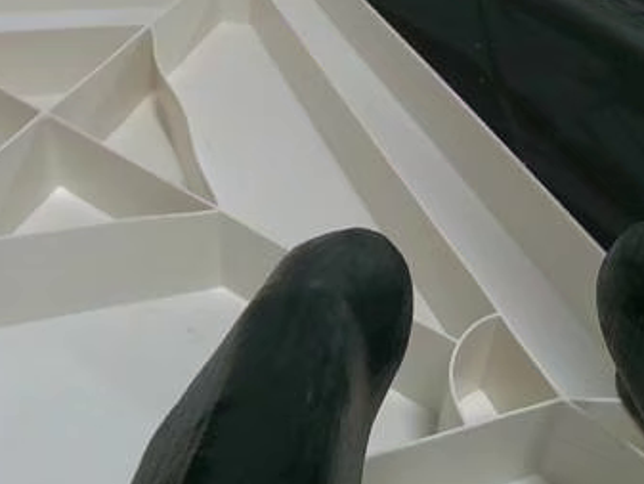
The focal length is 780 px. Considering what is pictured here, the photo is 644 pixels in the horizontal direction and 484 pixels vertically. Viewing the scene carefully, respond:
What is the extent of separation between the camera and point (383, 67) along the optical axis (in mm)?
397

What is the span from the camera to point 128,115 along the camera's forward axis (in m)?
0.34

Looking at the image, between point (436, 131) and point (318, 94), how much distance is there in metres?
0.06

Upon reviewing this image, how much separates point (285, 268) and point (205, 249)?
0.541 ft

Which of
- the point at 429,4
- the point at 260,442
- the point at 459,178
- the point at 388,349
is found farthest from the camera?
the point at 429,4

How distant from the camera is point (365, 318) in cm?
8.2

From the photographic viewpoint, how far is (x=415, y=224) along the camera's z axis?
267 mm

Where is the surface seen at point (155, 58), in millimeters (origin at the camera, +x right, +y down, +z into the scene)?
(-73, -82, 363)

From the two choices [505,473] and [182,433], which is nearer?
[182,433]

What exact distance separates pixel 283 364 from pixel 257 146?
0.884ft

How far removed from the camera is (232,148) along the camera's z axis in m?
0.33

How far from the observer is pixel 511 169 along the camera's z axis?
293 millimetres

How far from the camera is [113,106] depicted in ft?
1.10

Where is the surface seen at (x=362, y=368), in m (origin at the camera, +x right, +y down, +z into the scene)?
(0.004, 0.012, 0.076)

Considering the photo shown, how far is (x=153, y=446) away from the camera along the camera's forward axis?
0.222 feet

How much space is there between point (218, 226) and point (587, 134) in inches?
8.07

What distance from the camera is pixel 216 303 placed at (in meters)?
0.25

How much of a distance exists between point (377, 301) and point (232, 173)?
0.23 meters

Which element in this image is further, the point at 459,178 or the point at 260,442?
the point at 459,178

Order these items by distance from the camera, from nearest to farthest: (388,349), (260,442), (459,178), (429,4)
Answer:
(260,442)
(388,349)
(459,178)
(429,4)

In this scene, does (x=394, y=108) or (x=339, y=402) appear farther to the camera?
(x=394, y=108)

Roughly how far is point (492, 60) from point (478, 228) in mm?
179

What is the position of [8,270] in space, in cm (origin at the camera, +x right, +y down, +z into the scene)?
(-8.6, 0.8, 23.4)
